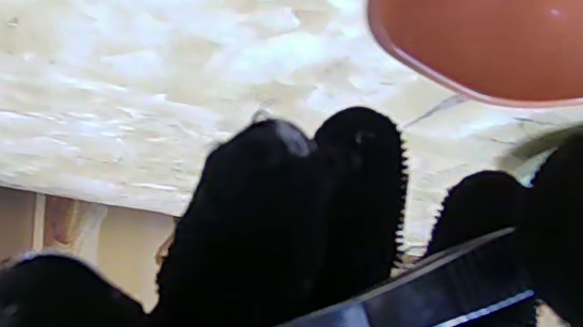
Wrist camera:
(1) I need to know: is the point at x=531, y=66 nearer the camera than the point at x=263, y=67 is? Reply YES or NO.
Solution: YES
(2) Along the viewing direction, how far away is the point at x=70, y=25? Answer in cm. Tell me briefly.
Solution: 20.7 cm.
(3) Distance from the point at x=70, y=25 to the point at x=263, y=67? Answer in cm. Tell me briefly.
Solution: About 7.3 cm, straight-line.
